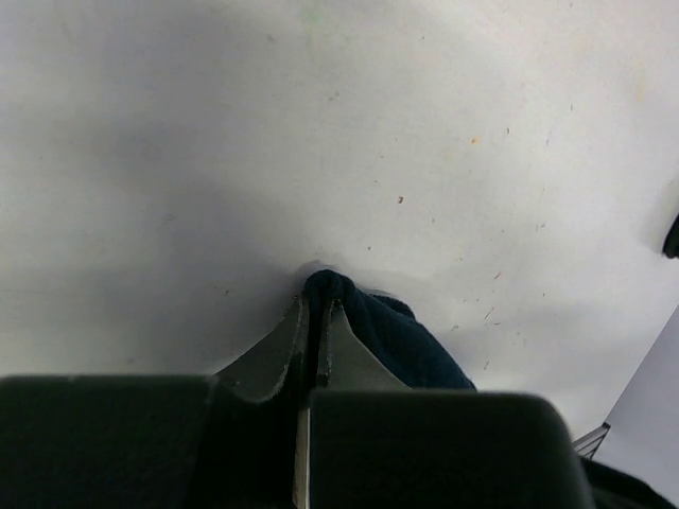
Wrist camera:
how far away is the surface at [63, 245] from the surface at [25, 25]
1.9 in.
I need to know which is nearer the camera, the surface at [665, 375] or the surface at [31, 128].
The surface at [31, 128].
Say the depth of the surface at [325, 102].
5.0 in.
Out of the surface at [63, 245] and the surface at [25, 25], which is closer in?
The surface at [25, 25].
